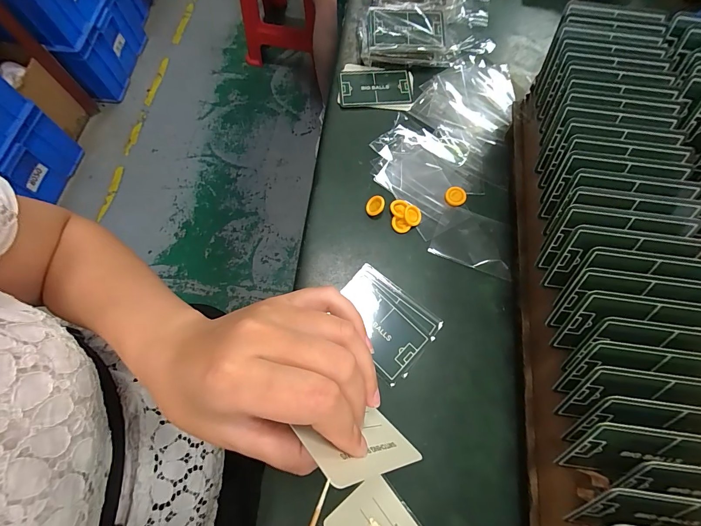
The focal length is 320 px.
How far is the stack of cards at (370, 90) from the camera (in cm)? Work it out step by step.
Edge pixels: (339, 85), (413, 89)
Physical size ≈ 8.7 cm
Size in pixels = √((413 - 339)² + (89 - 85)²) = 74 px
Distance = focal length · physical size / size in pixels = 320 · 8.7 / 74 = 37.6 cm
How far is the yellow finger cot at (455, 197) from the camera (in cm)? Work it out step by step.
Edge pixels: (444, 196), (467, 196)
Physical size ≈ 2.3 cm
Size in pixels = 467 - 444 = 23 px
Distance = focal length · physical size / size in pixels = 320 · 2.3 / 23 = 32.0 cm
